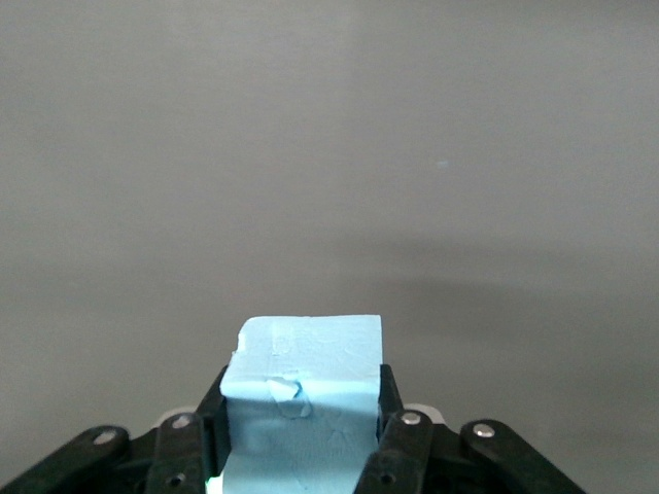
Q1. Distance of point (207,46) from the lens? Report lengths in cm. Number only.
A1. 47.7

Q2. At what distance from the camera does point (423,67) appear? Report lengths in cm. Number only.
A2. 47.9

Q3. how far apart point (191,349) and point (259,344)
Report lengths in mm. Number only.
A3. 502

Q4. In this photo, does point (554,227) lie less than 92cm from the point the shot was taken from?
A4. Yes.

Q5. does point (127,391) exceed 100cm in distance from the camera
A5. No.

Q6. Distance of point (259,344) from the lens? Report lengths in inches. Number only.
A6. 6.0

